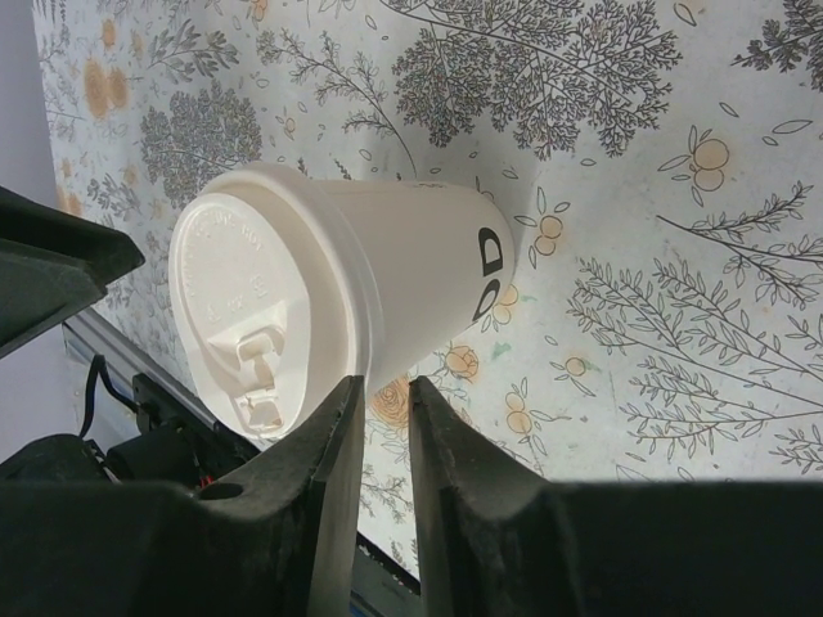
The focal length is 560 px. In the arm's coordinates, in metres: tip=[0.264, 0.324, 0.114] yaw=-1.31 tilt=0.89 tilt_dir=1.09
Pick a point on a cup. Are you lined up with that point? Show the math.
Cup: at (336, 273)
Where the gripper would land, going straight down: (568, 295)
Offset right in the picture ≈ -0.019 m
Offset up in the picture ≈ 0.027 m
Picture right, in the arm's axes = (cos(yaw), sin(yaw)) = (cos(-1.31), sin(-1.31)) = (0.258, -0.966)
Picture up, in the arm's axes = (-sin(yaw), cos(yaw)) = (0.966, 0.258)
Move = offset right · picture right + offset up · picture up = -0.019 · (0.258, -0.966) + 0.027 · (0.966, 0.258) = (0.021, 0.025) m
Goal = tip + move = (0.264, 0.324) + (0.021, 0.025) = (0.285, 0.349) m
Length of the move = √(0.021² + 0.025²) = 0.033 m
Lined up (within 0.02 m)? 0.033 ≥ 0.02, so no
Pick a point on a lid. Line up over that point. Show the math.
Lid: at (260, 305)
Where the gripper would land, going straight down: (568, 295)
Offset right in the picture ≈ -0.043 m
Offset up in the picture ≈ 0.015 m
Picture right, in the arm's axes = (cos(yaw), sin(yaw)) = (cos(-1.31), sin(-1.31)) = (0.258, -0.966)
Picture up, in the arm's axes = (-sin(yaw), cos(yaw)) = (0.966, 0.258)
Move = offset right · picture right + offset up · picture up = -0.043 · (0.258, -0.966) + 0.015 · (0.966, 0.258) = (0.003, 0.045) m
Goal = tip + move = (0.264, 0.324) + (0.003, 0.045) = (0.267, 0.369) m
Length of the move = √(0.003² + 0.045²) = 0.045 m
Lined up before moving (within 0.02 m)? 0.045 ≥ 0.02, so no
